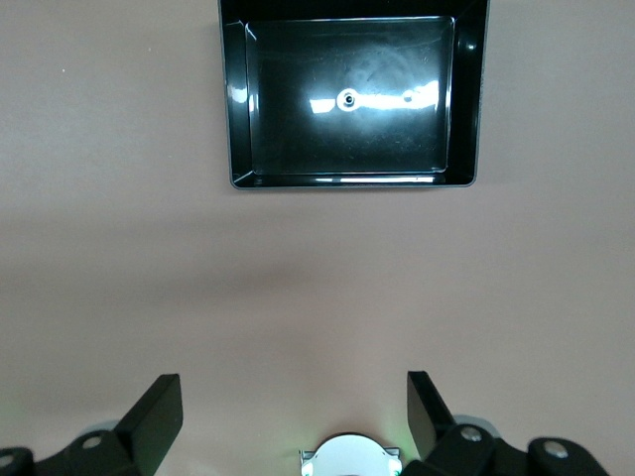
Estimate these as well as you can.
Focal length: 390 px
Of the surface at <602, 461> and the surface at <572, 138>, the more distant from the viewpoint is the surface at <602, 461>.
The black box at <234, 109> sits 53.4 centimetres from the camera.
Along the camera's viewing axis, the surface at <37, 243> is 65.1 centimetres out.
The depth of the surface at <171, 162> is 60.8 centimetres.
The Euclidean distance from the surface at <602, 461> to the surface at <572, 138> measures 59.8 centimetres.
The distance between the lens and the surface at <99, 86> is 58.2 centimetres.
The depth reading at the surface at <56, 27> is 56.4 centimetres.
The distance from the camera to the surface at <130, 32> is 56.2 centimetres.
